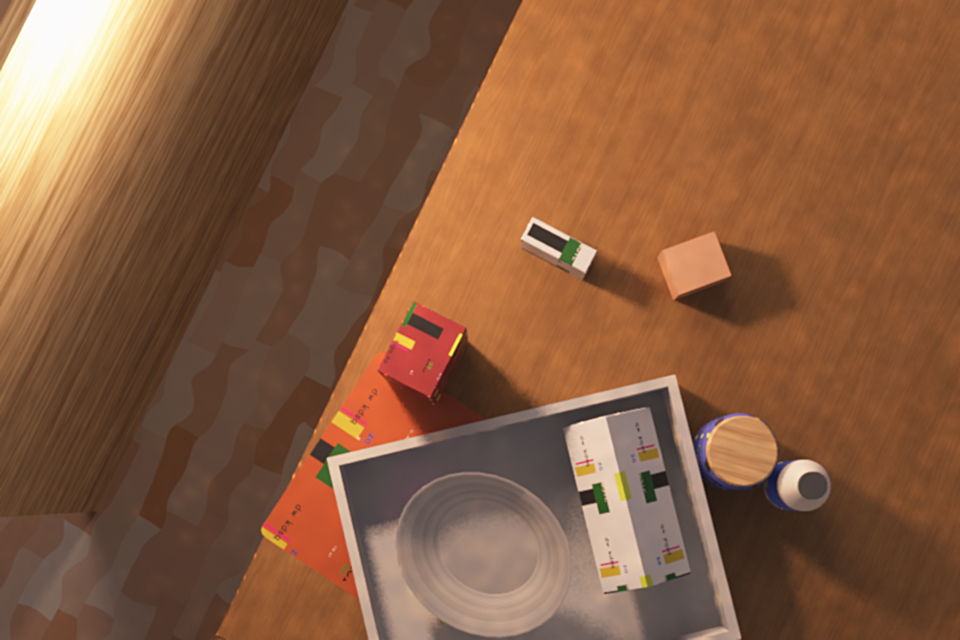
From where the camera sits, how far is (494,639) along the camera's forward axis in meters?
2.024

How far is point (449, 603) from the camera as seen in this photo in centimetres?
198.2

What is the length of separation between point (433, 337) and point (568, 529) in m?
0.307

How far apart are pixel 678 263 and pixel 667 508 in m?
0.277

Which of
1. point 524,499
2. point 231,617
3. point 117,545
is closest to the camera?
point 524,499

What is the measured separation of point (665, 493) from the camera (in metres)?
1.980

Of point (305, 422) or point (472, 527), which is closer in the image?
point (472, 527)

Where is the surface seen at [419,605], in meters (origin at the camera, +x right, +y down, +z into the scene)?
(-0.069, 0.327, 2.028)

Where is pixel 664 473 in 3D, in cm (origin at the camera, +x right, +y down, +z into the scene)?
(20.7, 17.2, 198.6)

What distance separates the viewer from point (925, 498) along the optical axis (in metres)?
2.040

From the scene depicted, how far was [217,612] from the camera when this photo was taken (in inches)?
108.80

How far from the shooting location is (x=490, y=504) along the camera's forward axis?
1.935 m

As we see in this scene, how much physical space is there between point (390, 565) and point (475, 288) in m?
0.335

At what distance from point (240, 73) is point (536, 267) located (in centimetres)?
56.7

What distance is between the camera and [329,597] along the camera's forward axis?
6.669 feet

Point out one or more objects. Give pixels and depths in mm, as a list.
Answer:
- box (626, 501): 1939 mm

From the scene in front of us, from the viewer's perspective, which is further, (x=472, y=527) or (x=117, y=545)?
(x=117, y=545)

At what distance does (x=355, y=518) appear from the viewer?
2.033m
